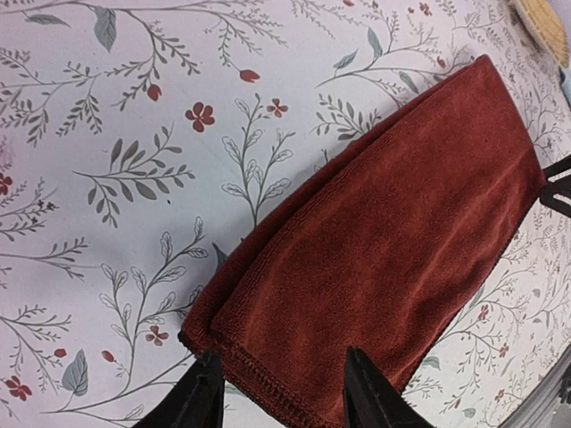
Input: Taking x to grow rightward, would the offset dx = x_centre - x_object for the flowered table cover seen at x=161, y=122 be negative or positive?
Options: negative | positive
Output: positive
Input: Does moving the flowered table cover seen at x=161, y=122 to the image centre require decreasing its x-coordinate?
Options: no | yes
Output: no
